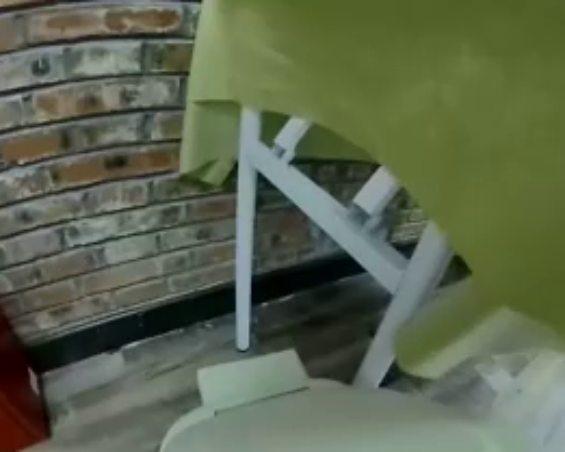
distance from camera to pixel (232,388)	26.9cm
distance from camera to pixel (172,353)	73.1cm
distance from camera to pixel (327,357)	76.7cm
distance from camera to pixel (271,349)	77.5cm
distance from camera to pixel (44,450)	48.7cm
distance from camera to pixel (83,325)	66.1cm
